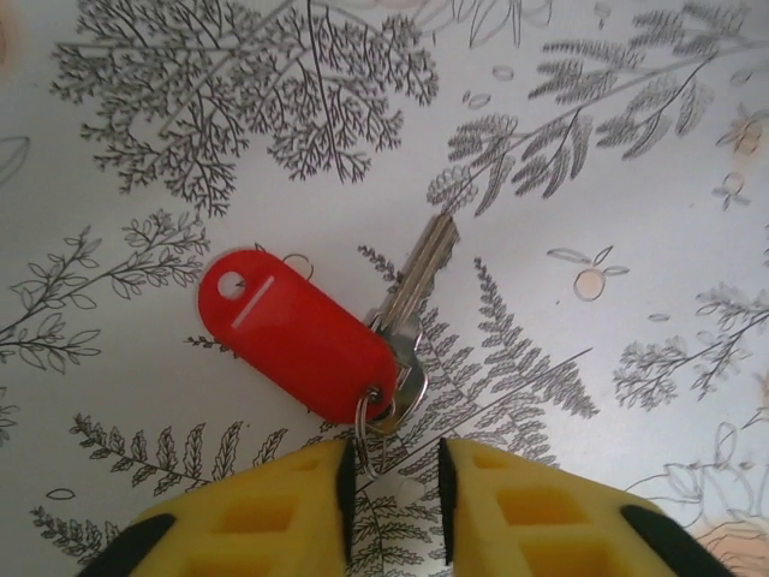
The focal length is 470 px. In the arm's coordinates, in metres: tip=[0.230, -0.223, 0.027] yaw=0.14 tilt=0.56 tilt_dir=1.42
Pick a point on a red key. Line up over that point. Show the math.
Red key: at (281, 325)
Going straight down, the gripper lands at: (385, 443)
Gap right in the picture: about -0.023 m
Gap up in the picture: about 0.028 m
Picture right, in the arm's axes = (cos(yaw), sin(yaw)) = (cos(0.14), sin(0.14)) = (0.990, 0.140)
Picture up, in the arm's axes = (-sin(yaw), cos(yaw)) = (-0.140, 0.990)
Move = gap right * picture right + gap up * picture up = -0.023 * (0.990, 0.140) + 0.028 * (-0.140, 0.990) = (-0.027, 0.025) m
New position = tip + move = (0.230, -0.223) + (-0.027, 0.025) = (0.203, -0.198) m
Length of the move = sqrt((-0.027)^2 + 0.025^2) = 0.037 m
Lined up before moving (within 0.02 m)? 0.037 >= 0.02, so no
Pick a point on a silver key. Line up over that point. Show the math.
Silver key: at (397, 321)
Going straight down, the gripper lands at: (385, 443)
Gap right in the picture: about 0.003 m
Gap up in the picture: about 0.028 m
Picture right, in the arm's axes = (cos(yaw), sin(yaw)) = (cos(0.14), sin(0.14)) = (0.990, 0.140)
Picture up, in the arm's axes = (-sin(yaw), cos(yaw)) = (-0.140, 0.990)
Move = gap right * picture right + gap up * picture up = 0.003 * (0.990, 0.140) + 0.028 * (-0.140, 0.990) = (-0.001, 0.028) m
New position = tip + move = (0.230, -0.223) + (-0.001, 0.028) = (0.229, -0.195) m
Length of the move = sqrt((-0.001)^2 + 0.028^2) = 0.028 m
Lined up before moving (within 0.02 m)? 0.028 >= 0.02, so no
